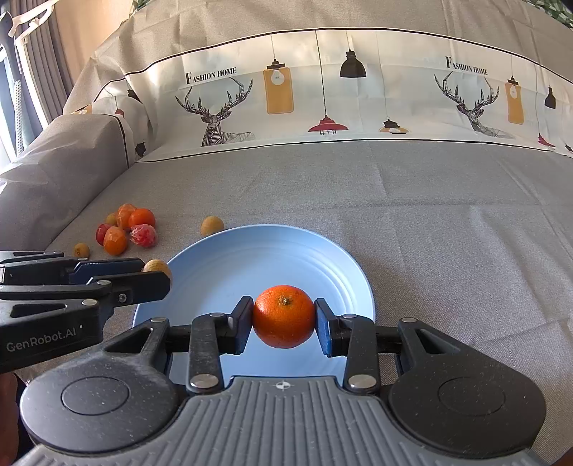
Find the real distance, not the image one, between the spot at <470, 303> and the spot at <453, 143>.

0.371 metres

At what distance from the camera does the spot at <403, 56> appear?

0.448 metres

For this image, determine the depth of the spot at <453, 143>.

0.423 metres

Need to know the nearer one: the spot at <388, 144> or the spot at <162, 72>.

the spot at <388, 144>

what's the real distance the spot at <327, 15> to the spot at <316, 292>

0.573 metres

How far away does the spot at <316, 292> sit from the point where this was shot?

0.232 metres

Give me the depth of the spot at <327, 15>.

0.429 metres

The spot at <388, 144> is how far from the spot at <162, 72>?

0.541 metres

